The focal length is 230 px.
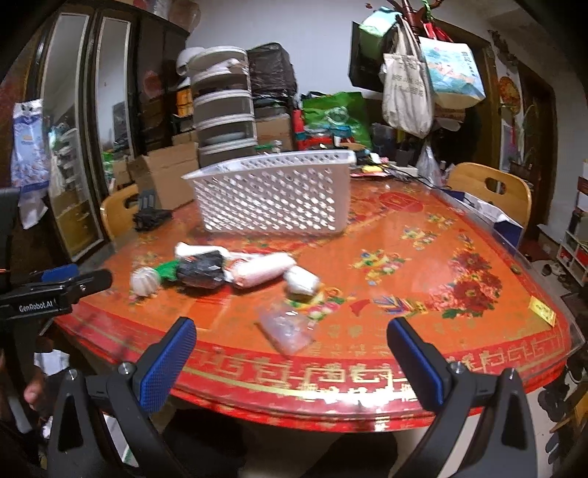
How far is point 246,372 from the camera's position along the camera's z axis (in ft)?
0.565

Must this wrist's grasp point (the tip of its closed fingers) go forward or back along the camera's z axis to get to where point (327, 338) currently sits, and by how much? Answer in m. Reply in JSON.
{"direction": "forward", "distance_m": 0.068}

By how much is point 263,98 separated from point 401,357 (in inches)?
51.64

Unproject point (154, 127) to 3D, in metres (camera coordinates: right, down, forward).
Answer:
(-0.888, -0.813, 1.095)

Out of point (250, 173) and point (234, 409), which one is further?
point (250, 173)

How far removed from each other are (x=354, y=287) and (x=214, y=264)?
16.8 centimetres

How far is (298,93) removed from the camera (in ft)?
4.286

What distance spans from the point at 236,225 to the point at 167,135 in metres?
1.236

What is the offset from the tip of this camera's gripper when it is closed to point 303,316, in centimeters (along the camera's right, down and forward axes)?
(1.0, 2.5, 8.3)

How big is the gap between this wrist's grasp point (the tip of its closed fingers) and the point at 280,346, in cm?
8.2

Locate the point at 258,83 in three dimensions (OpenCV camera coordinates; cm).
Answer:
(-18.7, -96.3, 101.0)

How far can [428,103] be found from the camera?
2.204ft

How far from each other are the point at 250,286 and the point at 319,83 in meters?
1.594

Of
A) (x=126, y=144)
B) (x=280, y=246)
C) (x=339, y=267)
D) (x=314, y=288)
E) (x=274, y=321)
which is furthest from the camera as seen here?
(x=126, y=144)

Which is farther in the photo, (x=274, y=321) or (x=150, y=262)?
(x=150, y=262)

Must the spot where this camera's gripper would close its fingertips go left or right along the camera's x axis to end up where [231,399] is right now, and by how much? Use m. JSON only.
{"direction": "left", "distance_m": 0.049}

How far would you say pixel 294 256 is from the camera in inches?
12.89

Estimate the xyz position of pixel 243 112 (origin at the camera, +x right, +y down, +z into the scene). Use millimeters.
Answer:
(-180, -527, 717)

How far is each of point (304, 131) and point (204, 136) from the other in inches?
25.53

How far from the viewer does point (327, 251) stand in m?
0.332

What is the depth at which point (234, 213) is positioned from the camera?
0.378 meters

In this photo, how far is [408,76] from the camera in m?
0.647

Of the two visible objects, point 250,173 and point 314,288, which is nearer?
point 314,288

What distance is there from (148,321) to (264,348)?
0.155 m

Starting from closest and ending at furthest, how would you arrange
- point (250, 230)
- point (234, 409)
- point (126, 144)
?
1. point (234, 409)
2. point (250, 230)
3. point (126, 144)

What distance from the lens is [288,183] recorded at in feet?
1.063

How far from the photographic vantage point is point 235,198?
360mm
